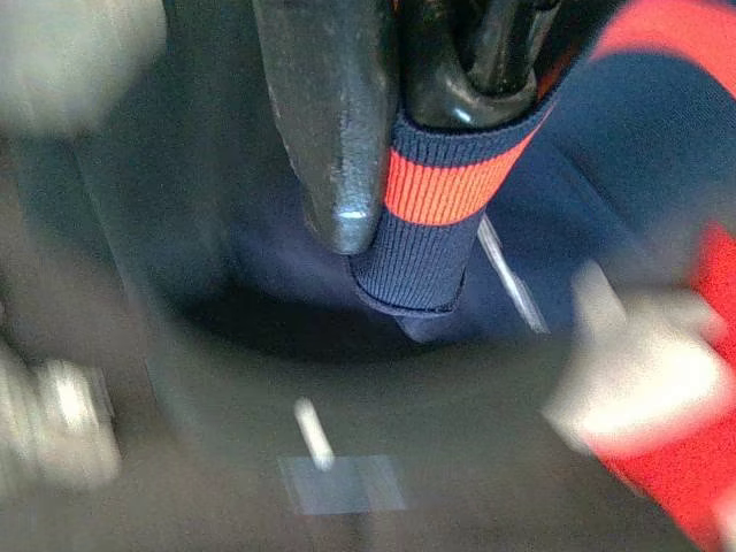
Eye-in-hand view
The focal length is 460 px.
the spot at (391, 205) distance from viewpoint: 3 inches
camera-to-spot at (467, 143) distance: 2 inches
